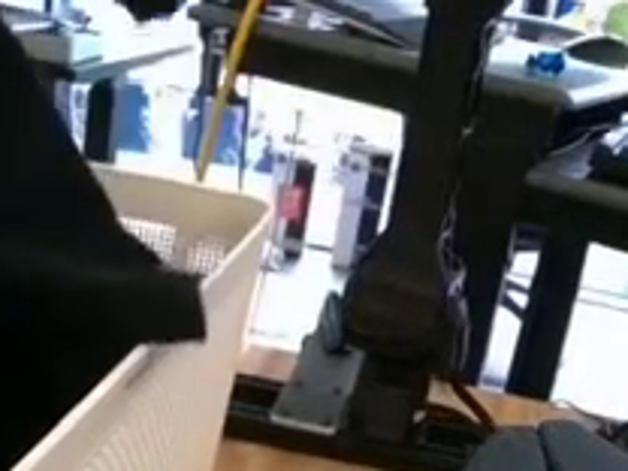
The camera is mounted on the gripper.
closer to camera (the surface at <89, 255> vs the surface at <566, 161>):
surface at <89, 255>
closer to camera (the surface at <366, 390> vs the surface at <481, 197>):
surface at <366, 390>
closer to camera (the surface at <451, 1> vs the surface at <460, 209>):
surface at <451, 1>
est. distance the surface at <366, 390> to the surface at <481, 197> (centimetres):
34.6
